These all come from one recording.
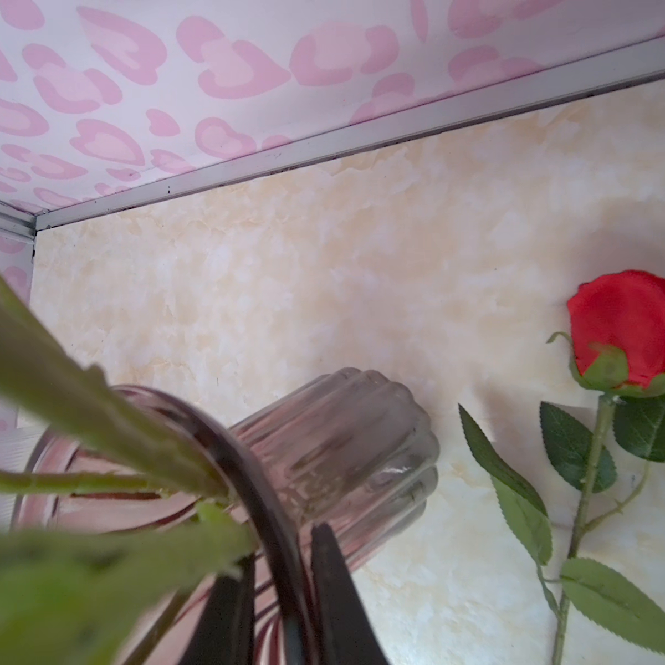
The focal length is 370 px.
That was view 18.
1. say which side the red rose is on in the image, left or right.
right
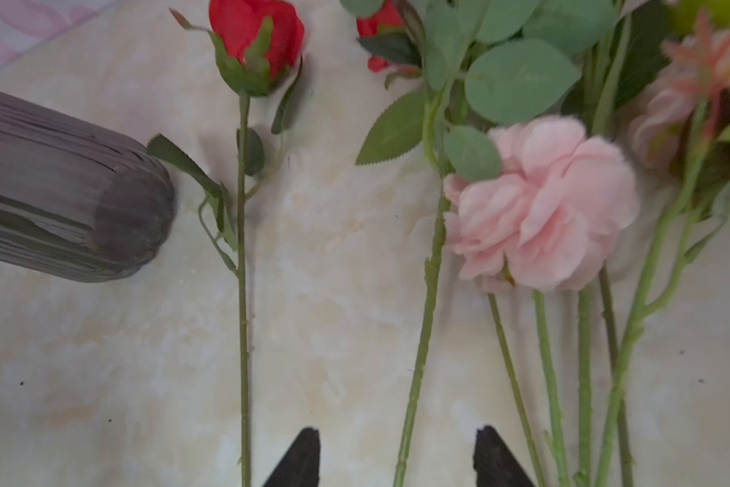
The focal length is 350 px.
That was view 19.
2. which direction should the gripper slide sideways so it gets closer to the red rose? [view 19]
left
